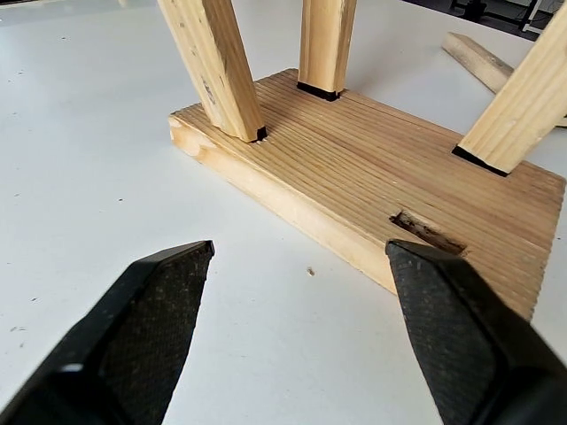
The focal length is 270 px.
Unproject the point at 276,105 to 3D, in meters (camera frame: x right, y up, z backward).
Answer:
(-0.012, 0.103, -0.223)

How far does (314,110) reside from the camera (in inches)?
8.76

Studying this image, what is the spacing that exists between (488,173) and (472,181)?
18 mm

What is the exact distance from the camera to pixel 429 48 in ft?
1.313

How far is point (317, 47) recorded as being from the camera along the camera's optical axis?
0.699ft

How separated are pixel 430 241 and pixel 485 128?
9.0cm

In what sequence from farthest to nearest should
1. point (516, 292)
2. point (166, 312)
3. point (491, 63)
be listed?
point (491, 63)
point (516, 292)
point (166, 312)

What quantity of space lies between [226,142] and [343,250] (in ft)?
0.353

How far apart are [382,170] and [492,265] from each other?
8.1 centimetres

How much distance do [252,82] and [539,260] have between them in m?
0.190

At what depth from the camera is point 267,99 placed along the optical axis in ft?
0.752

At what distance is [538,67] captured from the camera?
0.139m

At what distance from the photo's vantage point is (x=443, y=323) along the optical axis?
0.064 meters

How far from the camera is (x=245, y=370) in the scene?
0.117 metres

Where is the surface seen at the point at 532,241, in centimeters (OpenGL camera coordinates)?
(13.1, -0.6, -14.6)

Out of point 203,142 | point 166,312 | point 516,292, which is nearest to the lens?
point 166,312

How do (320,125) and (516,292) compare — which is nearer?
(516,292)

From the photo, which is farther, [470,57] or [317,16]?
[470,57]

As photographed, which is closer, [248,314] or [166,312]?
[166,312]

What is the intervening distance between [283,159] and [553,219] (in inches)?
6.57

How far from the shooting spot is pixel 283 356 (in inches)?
4.82

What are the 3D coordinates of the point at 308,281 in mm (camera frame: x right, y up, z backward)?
(10, -29, -148)

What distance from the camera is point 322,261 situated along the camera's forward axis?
6.21 inches
